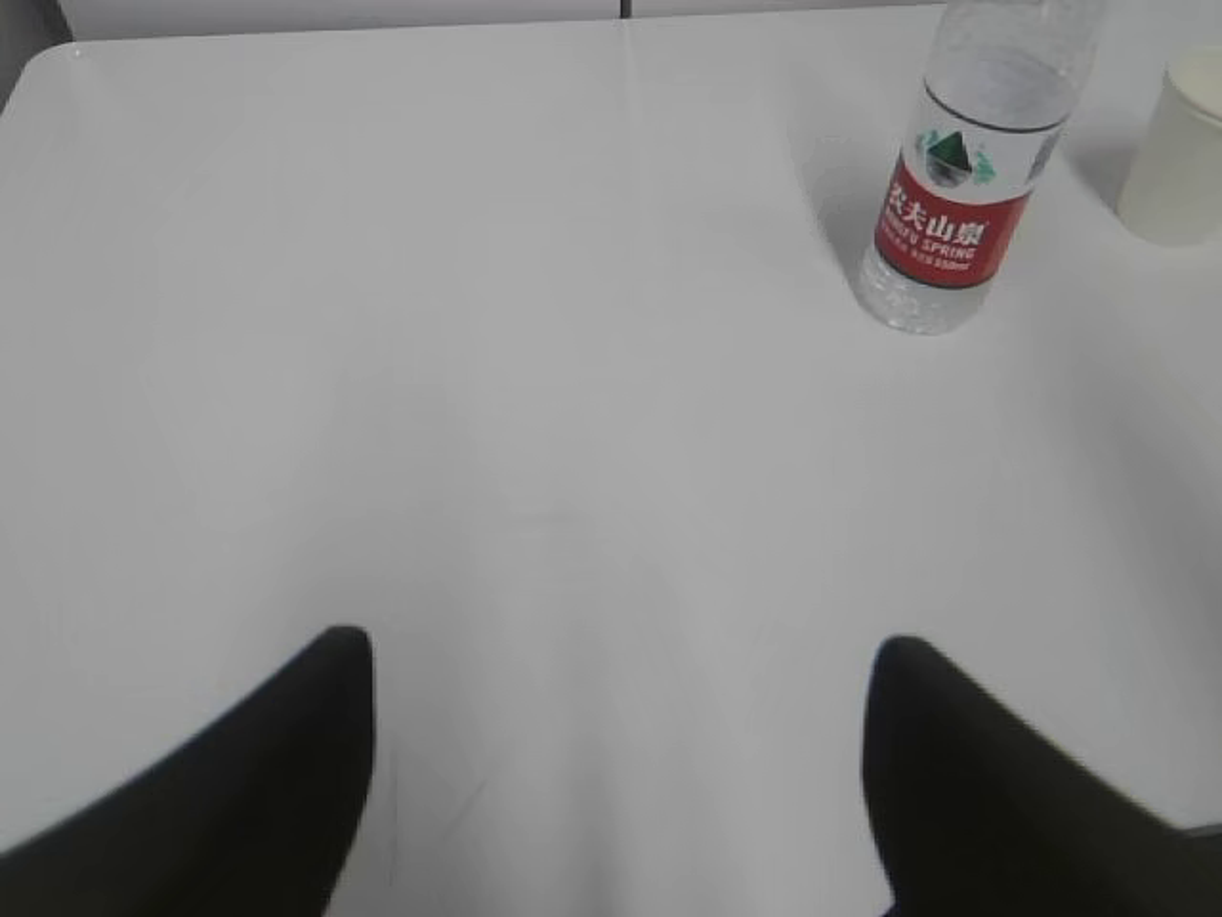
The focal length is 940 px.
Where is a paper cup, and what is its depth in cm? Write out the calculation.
Position in the image: (1179, 155)
Opposite edges: (1167, 67), (1167, 245)
Span in the image = 245 - 67 = 178 px
True span ≈ 8.8 cm
Distance from the camera = focal length · true span / span in the image = 940 · 8.8 / 178 = 46.5 cm
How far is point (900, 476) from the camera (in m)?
0.406
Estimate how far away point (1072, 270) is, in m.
0.491
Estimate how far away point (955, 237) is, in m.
0.418
